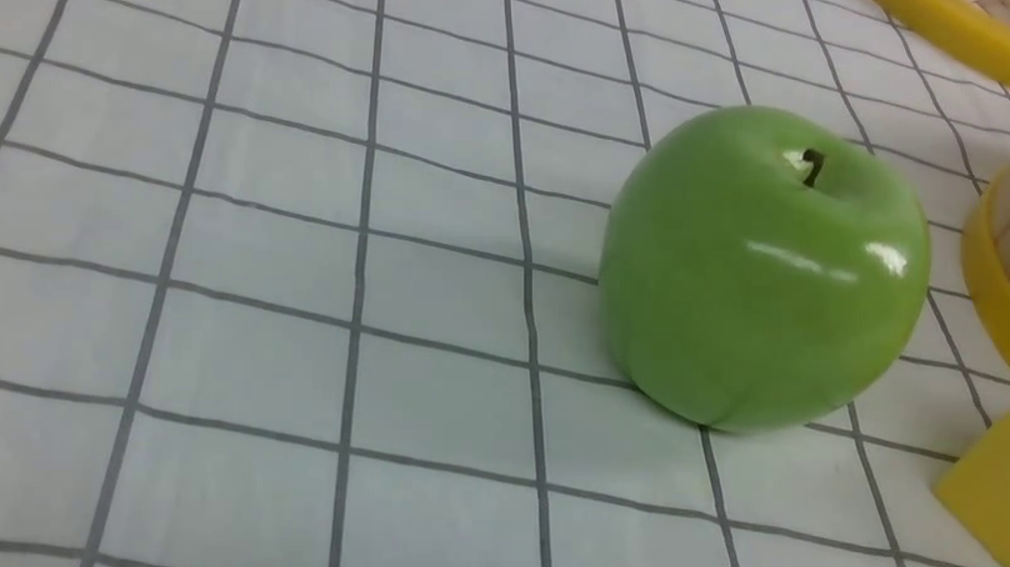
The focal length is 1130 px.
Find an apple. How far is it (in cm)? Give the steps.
Position in the image: (768, 250)
Edge pixels: (615, 199), (900, 350)
Size in pixels = √((900 - 615)² + (350 - 199)²) = 323 px
Actual size ≈ 7.7 cm
Distance from the camera = focal length × actual size / size in pixels = 1130 × 7.7 / 323 = 26.9 cm
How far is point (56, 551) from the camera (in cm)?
21.8
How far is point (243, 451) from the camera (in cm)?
24.8
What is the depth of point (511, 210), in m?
0.339
